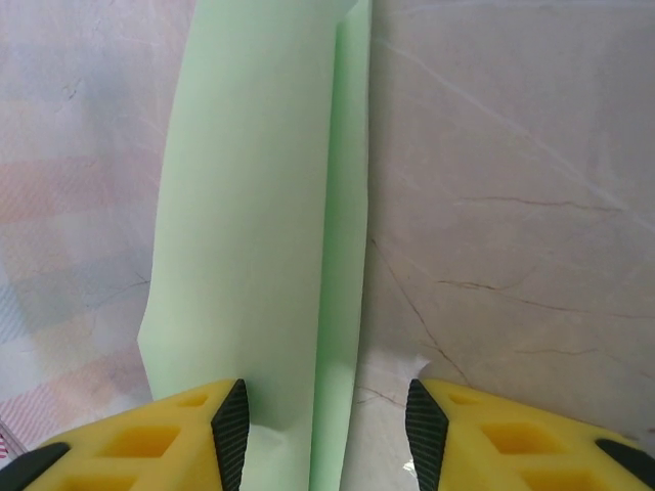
> Checking: how far is the green paper at (255, 205) from my camera right now? Round it.
approximately 10 cm
> Check the photo: how much farther is the spot at (57, 35) than the spot at (315, 296)? Round it.
approximately 6 cm
> The spot at (577, 56): more than 10 cm from the lens or not?
no
> What depth does the camera see the spot at (369, 419) at? Round it.
approximately 10 cm
> What's the range from the camera to the spot at (517, 124)? Round it.
approximately 6 cm
